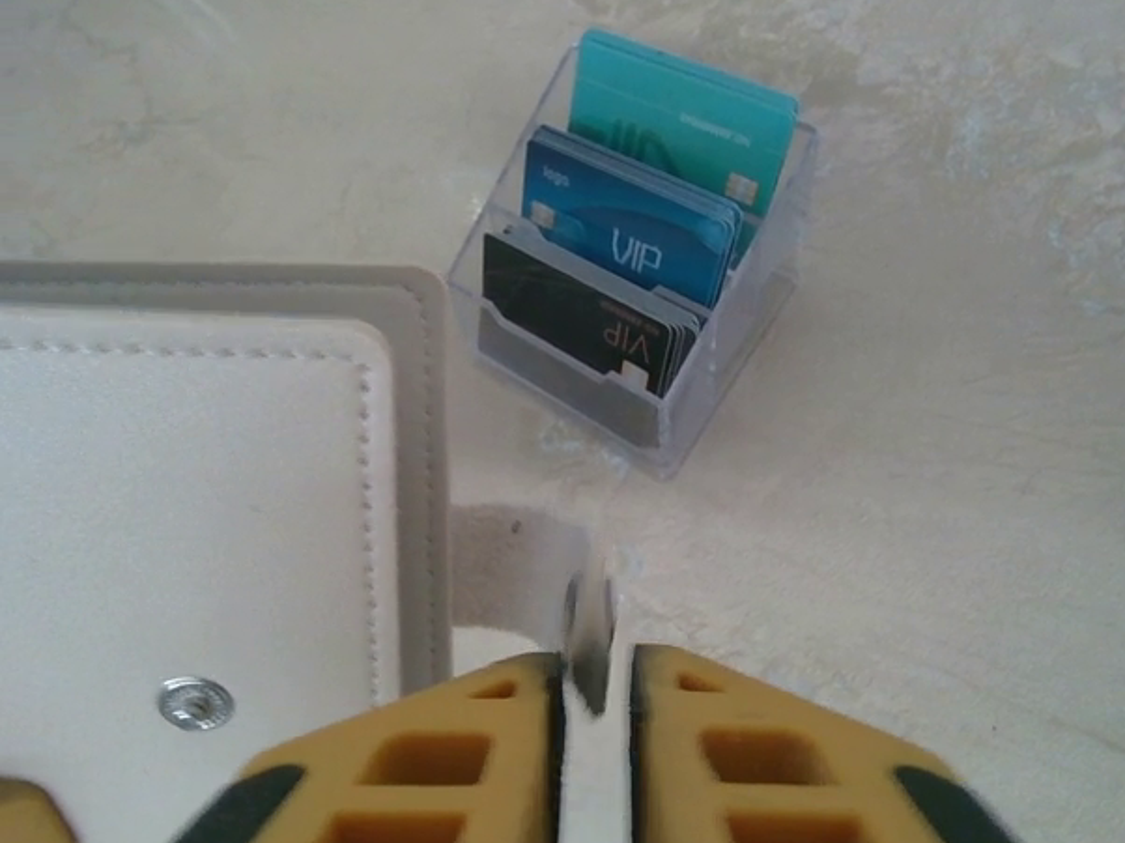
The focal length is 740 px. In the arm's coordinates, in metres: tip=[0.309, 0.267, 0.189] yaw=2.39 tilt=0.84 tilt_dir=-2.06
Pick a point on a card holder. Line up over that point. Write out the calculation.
Card holder: at (649, 427)
Going straight down, the gripper lands at: (748, 678)
Error right in the picture: about -0.025 m
Error up in the picture: about 0.083 m
Picture right, in the arm's axes = (cos(yaw), sin(yaw)) = (cos(2.39), sin(2.39)) = (-0.731, 0.683)
Picture up, in the arm's axes = (-sin(yaw), cos(yaw)) = (-0.683, -0.731)
Move = error right * picture right + error up * picture up = -0.025 * (-0.731, 0.683) + 0.083 * (-0.683, -0.731) = (-0.038, -0.078) m
New position = tip + move = (0.309, 0.267) + (-0.038, -0.078) = (0.271, 0.189) m
Distance to move = sqrt((-0.038)^2 + (-0.078)^2) = 0.087 m
Lined up before moving (within 0.02 m)? 0.087 >= 0.02, so no
